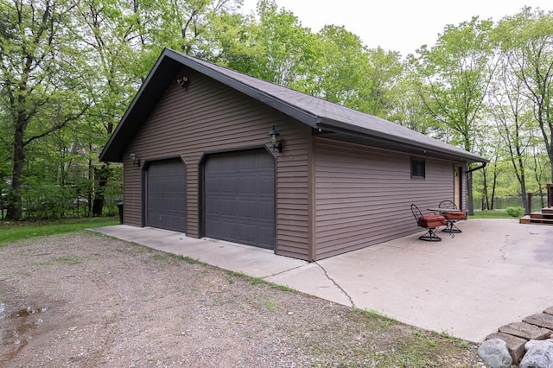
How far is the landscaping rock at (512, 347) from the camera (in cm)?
224.8
